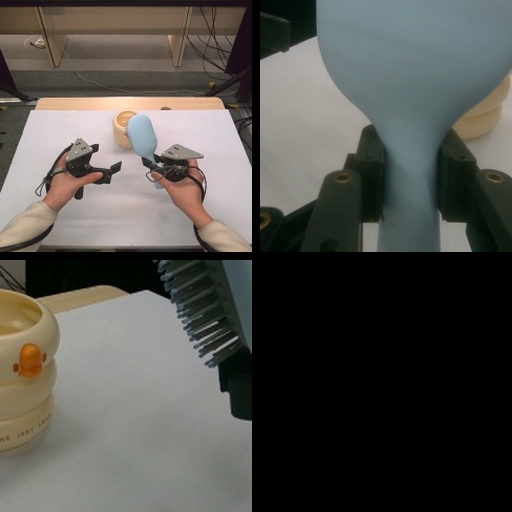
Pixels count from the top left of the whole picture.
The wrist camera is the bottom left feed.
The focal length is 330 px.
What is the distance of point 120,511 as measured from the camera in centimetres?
23.0

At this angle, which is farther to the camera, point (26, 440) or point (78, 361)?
point (78, 361)

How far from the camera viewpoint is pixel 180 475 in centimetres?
27.1

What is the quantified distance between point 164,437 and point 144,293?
383 millimetres

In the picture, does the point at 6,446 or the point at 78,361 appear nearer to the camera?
the point at 6,446

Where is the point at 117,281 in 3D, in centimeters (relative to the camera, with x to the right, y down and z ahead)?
(-3.5, -40.4, 128.7)

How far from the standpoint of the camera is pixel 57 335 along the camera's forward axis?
0.238 m

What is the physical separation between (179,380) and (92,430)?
14.3cm

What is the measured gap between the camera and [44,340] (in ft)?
0.716

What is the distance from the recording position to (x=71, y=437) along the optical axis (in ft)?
0.913

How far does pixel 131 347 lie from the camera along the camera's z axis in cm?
43.4

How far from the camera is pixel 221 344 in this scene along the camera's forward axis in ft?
0.499

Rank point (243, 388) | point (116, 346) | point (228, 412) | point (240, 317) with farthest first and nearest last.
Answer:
point (116, 346)
point (228, 412)
point (243, 388)
point (240, 317)

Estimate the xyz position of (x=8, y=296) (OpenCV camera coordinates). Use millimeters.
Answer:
(-94, -71, 256)

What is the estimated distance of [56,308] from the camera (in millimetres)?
532

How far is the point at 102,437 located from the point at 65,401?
2.25 inches

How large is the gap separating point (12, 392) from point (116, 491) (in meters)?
0.106
